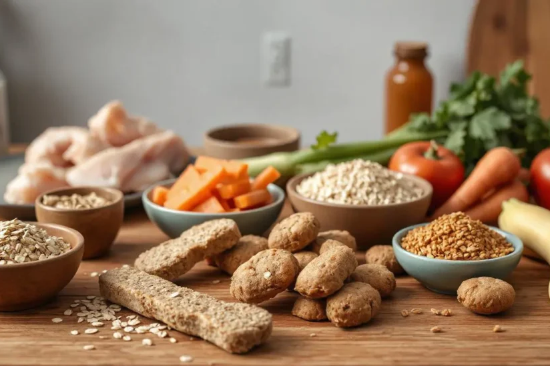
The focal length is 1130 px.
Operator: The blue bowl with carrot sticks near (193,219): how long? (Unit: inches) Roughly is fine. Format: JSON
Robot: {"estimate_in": 5}
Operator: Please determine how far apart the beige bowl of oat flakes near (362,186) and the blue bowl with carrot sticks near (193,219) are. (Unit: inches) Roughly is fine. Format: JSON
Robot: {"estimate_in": 7}
